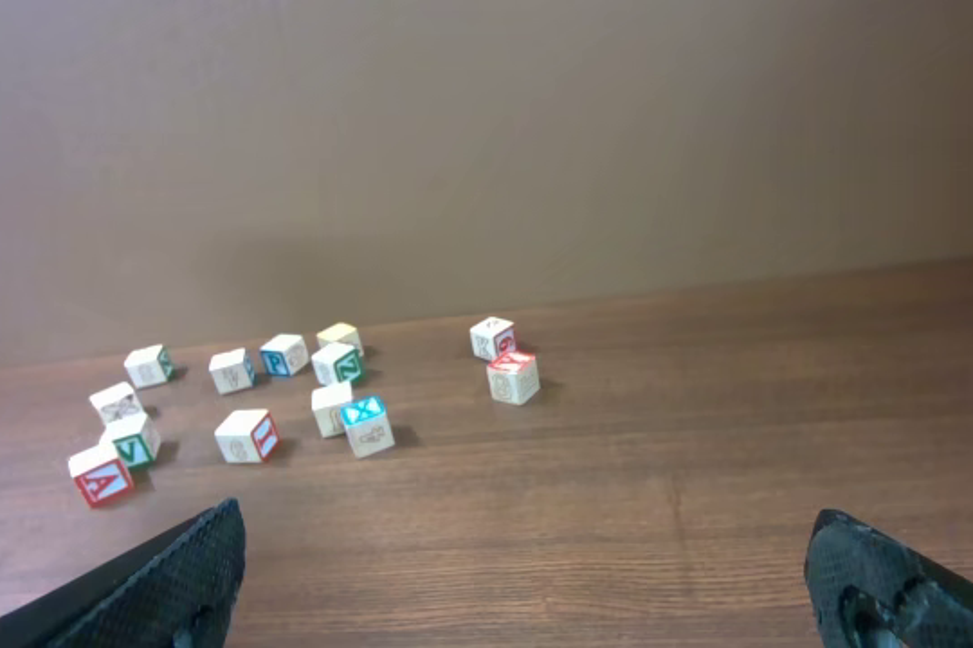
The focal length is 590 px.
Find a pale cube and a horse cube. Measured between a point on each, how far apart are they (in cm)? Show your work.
Pale cube: pixel (328, 396), depth ≈ 46.1 cm
Horse cube: pixel (514, 371), depth ≈ 45.8 cm
Difference across the image ≈ 14.8 cm
Depth difference = 46.1 − 45.8 = 0.3 cm
Straight-line distance = √(difference across the image² + depth difference²) = √(14.8² + 0.3²) = 14.8 cm
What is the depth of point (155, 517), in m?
0.40
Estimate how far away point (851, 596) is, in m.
0.08
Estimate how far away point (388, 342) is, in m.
0.61
